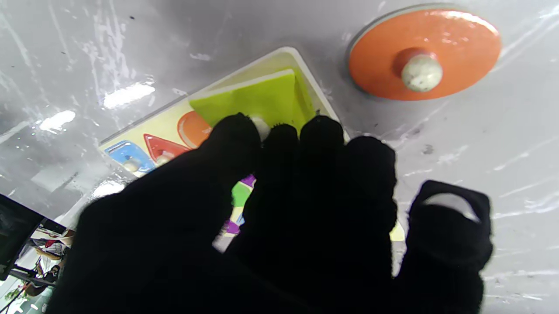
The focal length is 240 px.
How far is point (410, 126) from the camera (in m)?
0.119
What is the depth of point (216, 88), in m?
0.132
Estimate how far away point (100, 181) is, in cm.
28.8
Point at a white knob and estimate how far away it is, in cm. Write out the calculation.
Position in the image: (422, 72)
Endpoints: (409, 61), (435, 86)
Apparent size = √((435 − 409)² + (86 − 61)²) = 36 px
Physical size ≈ 1.4 cm
Distance from the camera = focal length × physical size / apparent size = 240 × 1.4 / 36 = 9.3 cm
